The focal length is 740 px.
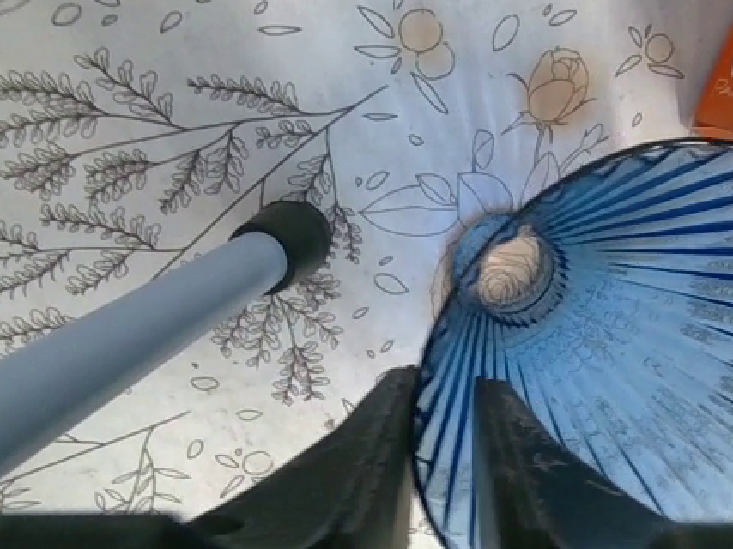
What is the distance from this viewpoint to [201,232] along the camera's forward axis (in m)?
0.19

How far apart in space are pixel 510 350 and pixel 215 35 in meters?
0.11

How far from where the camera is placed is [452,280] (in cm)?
20.1

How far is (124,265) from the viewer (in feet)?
0.63

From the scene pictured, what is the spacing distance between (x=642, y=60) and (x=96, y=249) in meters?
0.15

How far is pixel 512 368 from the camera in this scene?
0.19 meters

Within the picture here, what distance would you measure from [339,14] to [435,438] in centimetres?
10.1

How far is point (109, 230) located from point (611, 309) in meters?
0.13

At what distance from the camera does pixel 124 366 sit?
0.12 m

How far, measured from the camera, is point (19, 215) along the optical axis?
7.30 inches

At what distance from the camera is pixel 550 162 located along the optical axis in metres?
0.20

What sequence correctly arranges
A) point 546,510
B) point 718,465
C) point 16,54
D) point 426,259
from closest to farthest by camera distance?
point 546,510 → point 718,465 → point 16,54 → point 426,259

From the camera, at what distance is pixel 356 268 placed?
0.20 meters

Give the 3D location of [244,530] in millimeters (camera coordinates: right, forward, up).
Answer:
(-12, 73, -25)

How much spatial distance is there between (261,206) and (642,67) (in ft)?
0.35

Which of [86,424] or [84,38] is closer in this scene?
[84,38]

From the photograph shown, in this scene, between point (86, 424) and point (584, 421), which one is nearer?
point (584, 421)

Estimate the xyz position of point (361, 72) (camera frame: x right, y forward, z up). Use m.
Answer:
(-0.001, 0.183, 0.049)

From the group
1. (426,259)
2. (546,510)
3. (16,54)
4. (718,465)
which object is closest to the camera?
(546,510)

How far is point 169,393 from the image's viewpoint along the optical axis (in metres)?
0.20

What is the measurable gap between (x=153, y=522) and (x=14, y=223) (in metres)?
0.17

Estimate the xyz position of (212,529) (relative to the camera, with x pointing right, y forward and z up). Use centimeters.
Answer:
(-1.5, 7.3, -2.5)

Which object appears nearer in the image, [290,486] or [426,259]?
[290,486]
